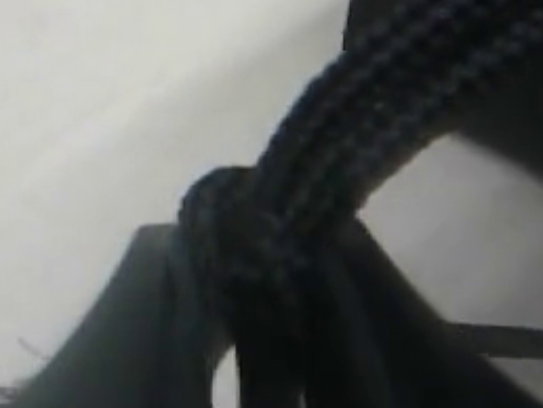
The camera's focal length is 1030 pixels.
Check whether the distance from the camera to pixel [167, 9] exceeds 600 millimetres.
no

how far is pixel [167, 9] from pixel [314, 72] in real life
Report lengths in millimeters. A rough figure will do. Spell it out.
fifty-four millimetres

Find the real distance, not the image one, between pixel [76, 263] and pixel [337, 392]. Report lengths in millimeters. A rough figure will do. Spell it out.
two hundred twenty-one millimetres

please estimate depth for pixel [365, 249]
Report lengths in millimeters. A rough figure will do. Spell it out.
one hundred eight millimetres

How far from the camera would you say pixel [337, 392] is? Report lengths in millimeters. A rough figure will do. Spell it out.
ninety-four millimetres

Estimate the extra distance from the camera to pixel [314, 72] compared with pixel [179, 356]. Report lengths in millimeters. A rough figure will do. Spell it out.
two hundred forty-three millimetres

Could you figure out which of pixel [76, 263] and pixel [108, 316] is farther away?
pixel [76, 263]

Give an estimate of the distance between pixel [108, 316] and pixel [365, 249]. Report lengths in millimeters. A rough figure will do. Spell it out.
twenty-eight millimetres

